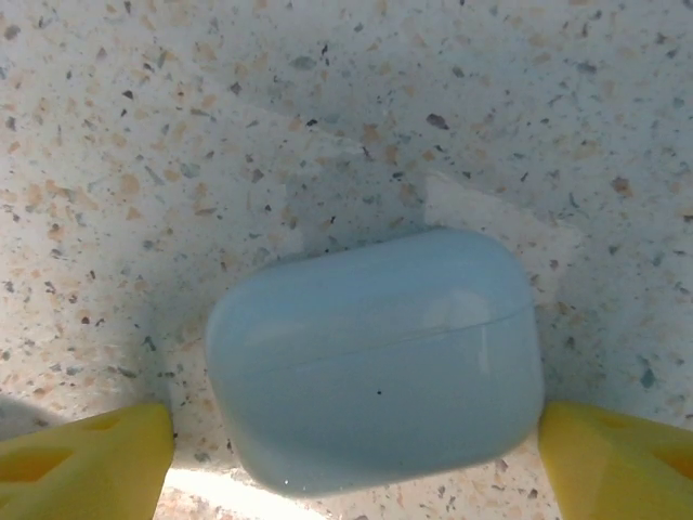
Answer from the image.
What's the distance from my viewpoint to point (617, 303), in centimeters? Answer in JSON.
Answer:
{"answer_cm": 8.9}
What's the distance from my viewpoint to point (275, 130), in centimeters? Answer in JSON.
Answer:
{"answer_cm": 8.5}
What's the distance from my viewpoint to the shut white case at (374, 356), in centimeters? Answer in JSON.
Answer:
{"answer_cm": 7.5}
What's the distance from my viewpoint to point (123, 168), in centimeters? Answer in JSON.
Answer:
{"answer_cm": 8.6}
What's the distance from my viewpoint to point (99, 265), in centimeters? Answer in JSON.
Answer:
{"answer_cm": 8.9}
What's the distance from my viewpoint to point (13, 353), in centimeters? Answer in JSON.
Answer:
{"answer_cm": 9.3}
